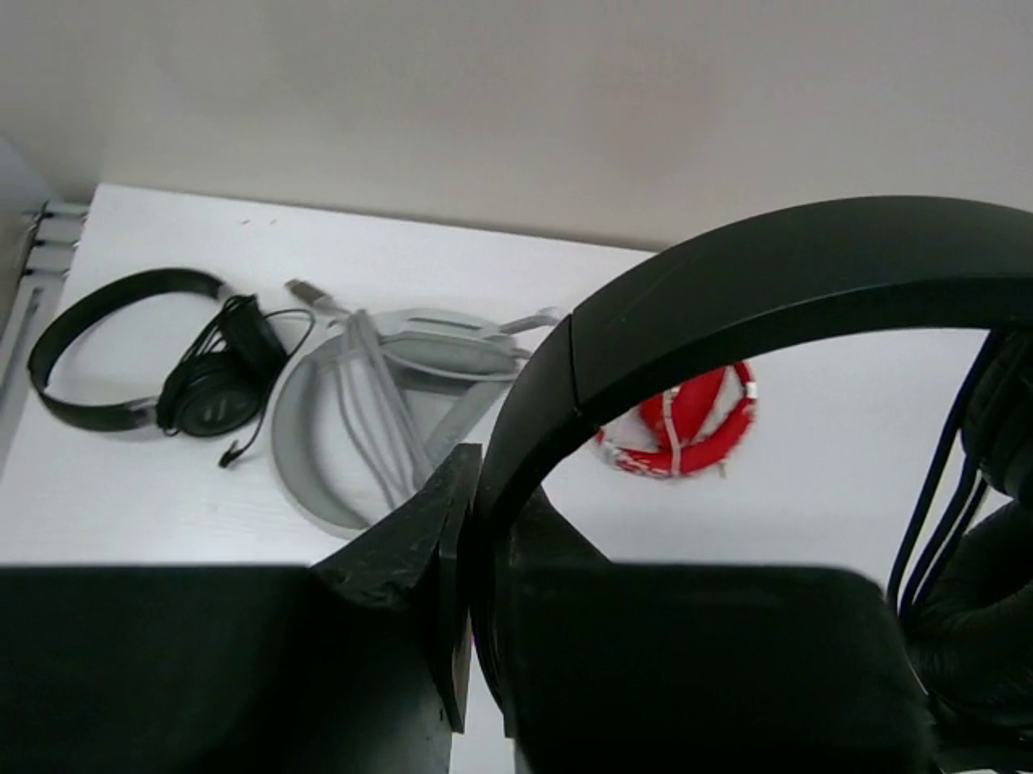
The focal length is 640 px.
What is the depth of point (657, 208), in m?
0.577
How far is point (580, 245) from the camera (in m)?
0.627
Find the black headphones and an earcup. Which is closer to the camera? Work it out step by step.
Black headphones: at (217, 387), depth ≈ 46.7 cm
Earcup: at (970, 636), depth ≈ 13.3 cm
Comparison: 13.3 < 46.7
Closer: earcup
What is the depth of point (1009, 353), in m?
0.100
